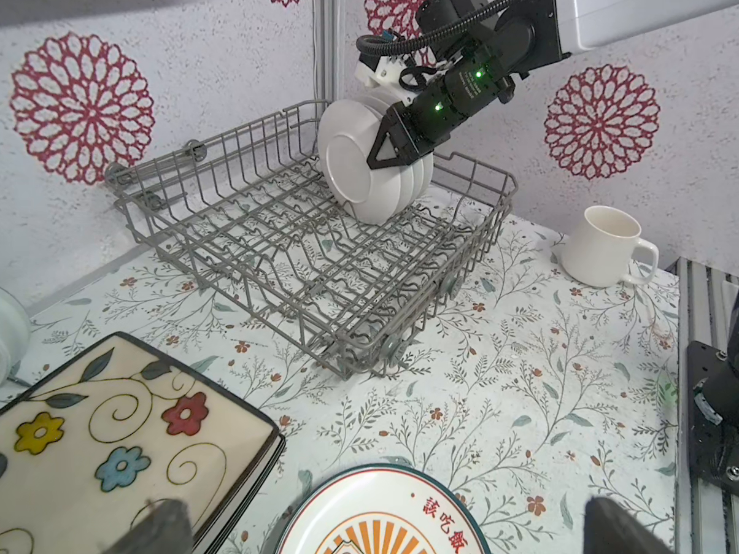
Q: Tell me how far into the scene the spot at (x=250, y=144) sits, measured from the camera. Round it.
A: 30 inches
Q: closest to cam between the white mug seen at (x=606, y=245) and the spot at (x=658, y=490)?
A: the spot at (x=658, y=490)
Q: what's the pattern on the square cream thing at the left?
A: it has yellow, red and blue flowers with leaves and curly swirls.
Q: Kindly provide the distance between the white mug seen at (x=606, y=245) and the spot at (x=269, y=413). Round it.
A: 20 inches
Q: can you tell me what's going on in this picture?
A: a black robot gripper is at some white plates standing in a wire dish rack, on a table with a floral covering, with a white mug and more dishes around it.
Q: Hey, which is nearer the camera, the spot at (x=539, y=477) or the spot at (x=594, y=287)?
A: the spot at (x=539, y=477)
